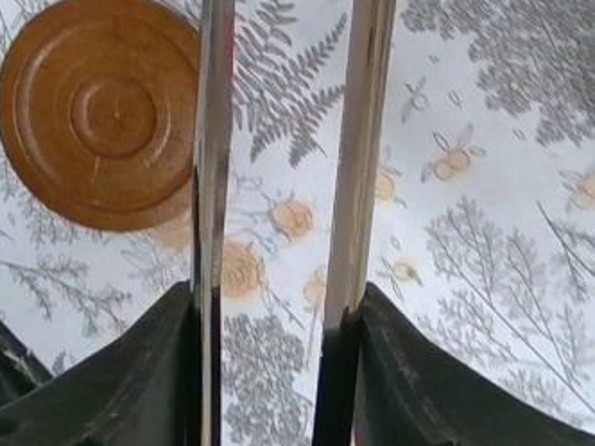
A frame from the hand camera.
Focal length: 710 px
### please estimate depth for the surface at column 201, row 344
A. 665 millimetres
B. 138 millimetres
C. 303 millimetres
B

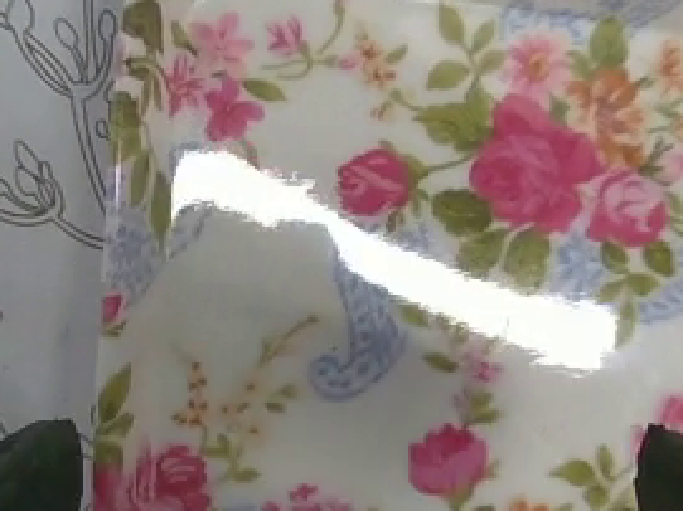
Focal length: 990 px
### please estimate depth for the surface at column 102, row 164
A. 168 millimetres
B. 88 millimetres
A

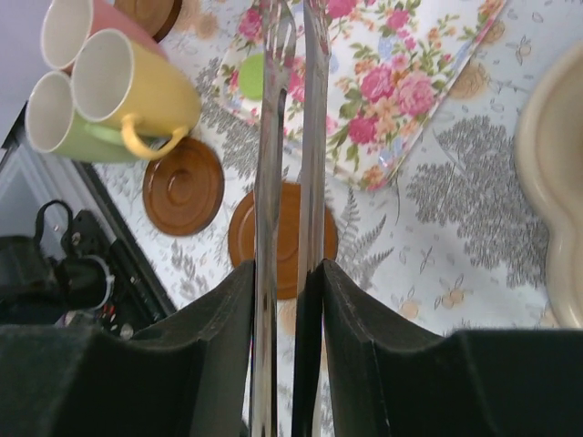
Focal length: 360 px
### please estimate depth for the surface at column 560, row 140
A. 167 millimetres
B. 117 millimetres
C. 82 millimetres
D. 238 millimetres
D

